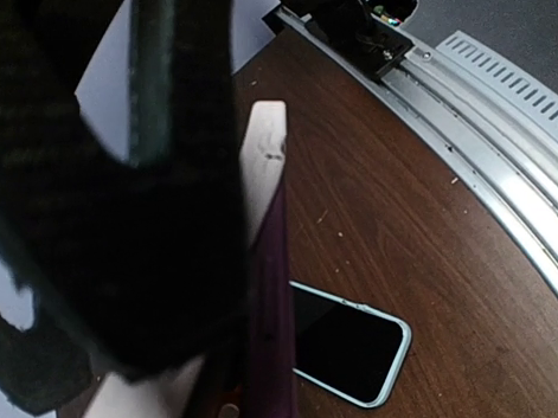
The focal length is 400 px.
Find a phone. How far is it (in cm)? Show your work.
Location: (353, 346)
Edges: (321, 386), (354, 303)
Size in the image = √((354 - 321)² + (386 - 303)²) = 89 px
True size ≈ 7.6 cm
Depth = focal length · true size / size in the image = 400 · 7.6 / 89 = 34.2 cm
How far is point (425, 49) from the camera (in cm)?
38.8
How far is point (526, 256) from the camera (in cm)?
26.3
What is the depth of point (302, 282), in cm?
38.9
